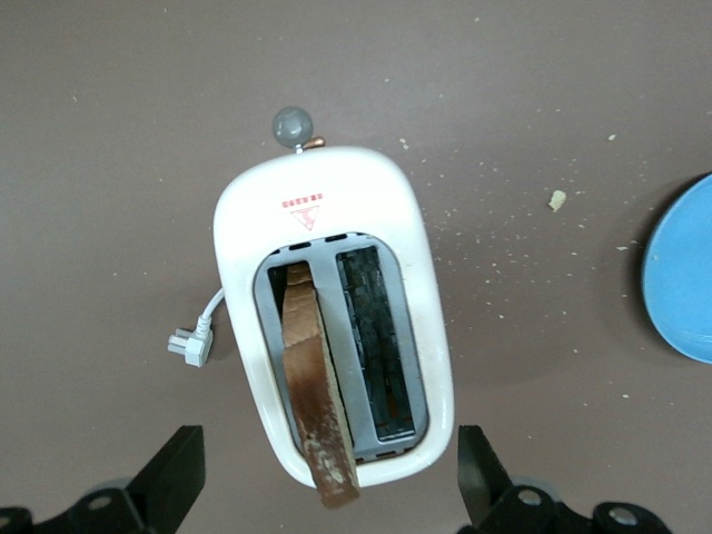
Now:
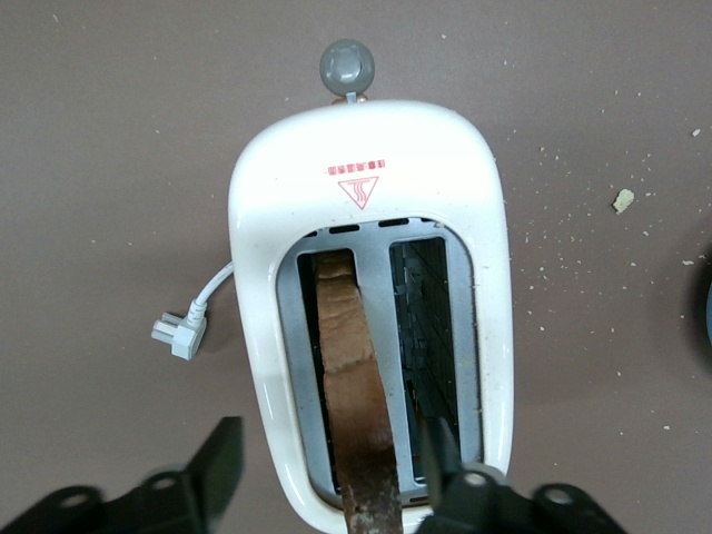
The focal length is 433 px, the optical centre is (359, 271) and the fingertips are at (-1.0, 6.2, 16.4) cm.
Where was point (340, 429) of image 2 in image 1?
[291, 382]
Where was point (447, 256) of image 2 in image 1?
[380, 259]
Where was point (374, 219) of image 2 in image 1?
[320, 237]
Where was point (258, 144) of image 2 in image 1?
[231, 188]
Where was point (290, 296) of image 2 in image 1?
[265, 300]
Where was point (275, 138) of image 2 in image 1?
[243, 184]
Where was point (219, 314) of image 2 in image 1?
[223, 326]
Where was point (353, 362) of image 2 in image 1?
[304, 339]
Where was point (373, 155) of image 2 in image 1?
[313, 190]
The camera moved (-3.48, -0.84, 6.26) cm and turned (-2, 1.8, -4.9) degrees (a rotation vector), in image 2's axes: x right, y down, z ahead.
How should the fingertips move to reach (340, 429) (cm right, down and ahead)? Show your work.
Same point in image 1: (291, 382)
Lens distortion: small
Without the rotation = (291, 382) rotated by (2, -1.8, 4.9) degrees = (269, 360)
Parallax in x = 269 - 340 = -71 px
Pixels from centre = 269 - 359 = -90 px
Depth = (focal length * move right - pixels from centre * move ahead) / parallax = (433 * (-3.48) - (-90) * 6.26) / (-71) = (-1506.84 - (-563.4)) / (-71) = -943.44 / (-71) = 13.3 cm
Right of the camera = (x - centre x) * depth / focal length = (340 - 359) * 13.3 / 433 = -0.6 cm
Down from the camera = (y - centre y) * depth / focal length = (429 - 271) * 13.3 / 433 = 4.9 cm
Offset = (right, down, depth) - fingertips = (-0.6, 4.9, 13.3) - (-1.0, 6.2, 16.4) = (0.4, -1.3, -3.1) cm
Would the fingertips close on that exact spot? maybe
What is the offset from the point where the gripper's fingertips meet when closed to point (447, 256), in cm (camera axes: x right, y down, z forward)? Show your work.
Same point in image 1: (380, 259)
Lens distortion: small
Without the rotation = (380, 259) rotated by (2, -1.8, 4.9) degrees = (368, 245)
Parallax in x = 368 - 447 = -79 px
Pixels from centre = 368 - 359 = 9 px
Depth = (focal length * move right - pixels from centre * move ahead) / parallax = (433 * (-3.48) - 9 * 6.26) / (-79) = (-1506.84 - 56.34) / (-79) = -1563.18 / (-79) = 19.8 cm
Right of the camera = (x - centre x) * depth / focal length = (447 - 359) * 19.8 / 433 = 4.0 cm
Down from the camera = (y - centre y) * depth / focal length = (256 - 271) * 19.8 / 433 = -0.7 cm
Offset = (right, down, depth) - fingertips = (4.0, -0.7, 19.8) - (-1.0, 6.2, 16.4) = (5.0, -6.9, 3.4) cm
Would the fingertips close on that exact spot? no
